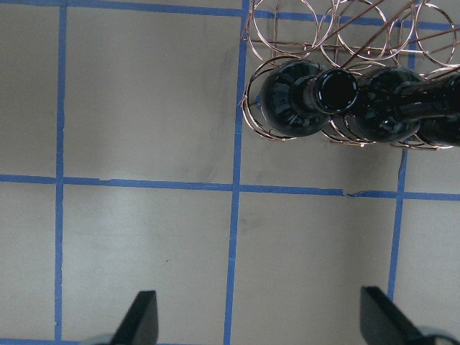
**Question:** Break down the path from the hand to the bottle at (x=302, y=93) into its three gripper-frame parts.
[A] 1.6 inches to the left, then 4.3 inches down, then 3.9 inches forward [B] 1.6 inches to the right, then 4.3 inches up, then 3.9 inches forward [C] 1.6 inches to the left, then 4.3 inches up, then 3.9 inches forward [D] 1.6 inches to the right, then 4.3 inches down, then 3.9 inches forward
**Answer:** B

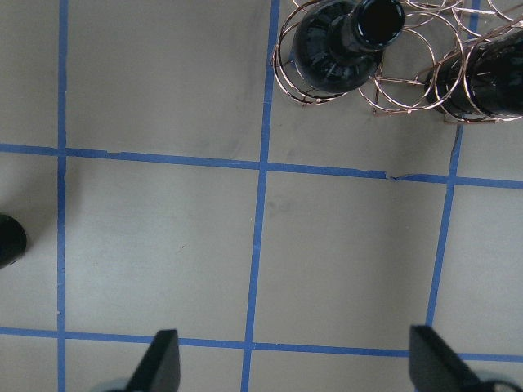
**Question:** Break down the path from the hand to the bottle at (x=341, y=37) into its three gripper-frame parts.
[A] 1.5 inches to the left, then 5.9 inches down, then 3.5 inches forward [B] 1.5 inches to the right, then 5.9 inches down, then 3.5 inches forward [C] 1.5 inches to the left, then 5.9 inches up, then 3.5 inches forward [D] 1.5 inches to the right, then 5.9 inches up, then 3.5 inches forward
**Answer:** D

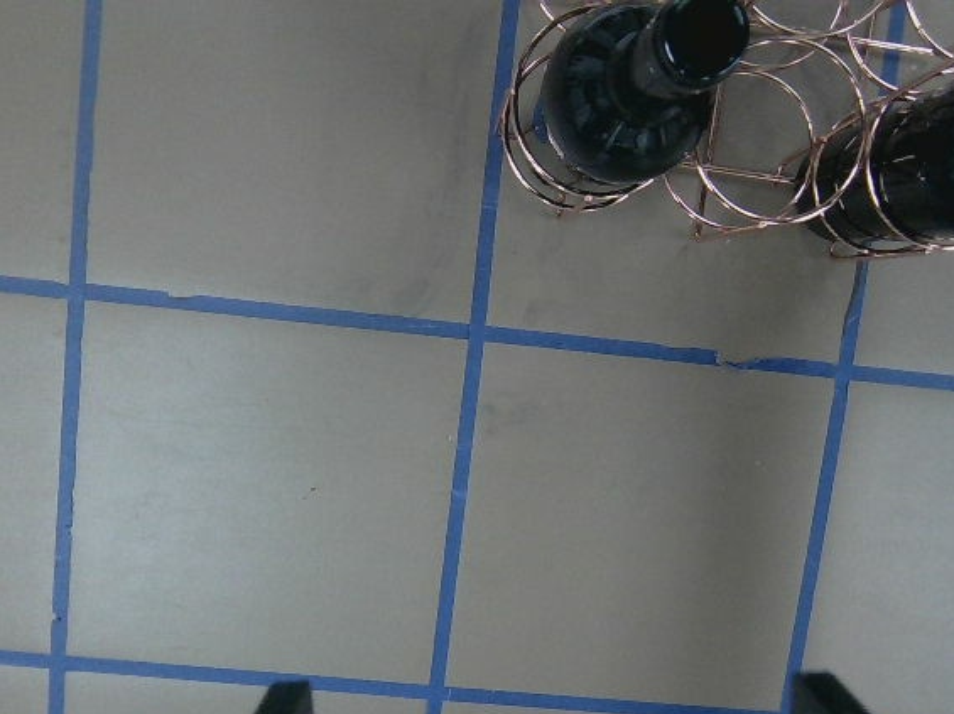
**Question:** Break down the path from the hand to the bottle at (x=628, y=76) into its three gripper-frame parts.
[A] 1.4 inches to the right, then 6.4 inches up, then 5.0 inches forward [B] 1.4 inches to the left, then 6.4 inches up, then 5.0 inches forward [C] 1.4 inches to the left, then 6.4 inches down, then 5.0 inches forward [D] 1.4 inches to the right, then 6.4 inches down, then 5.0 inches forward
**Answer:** A

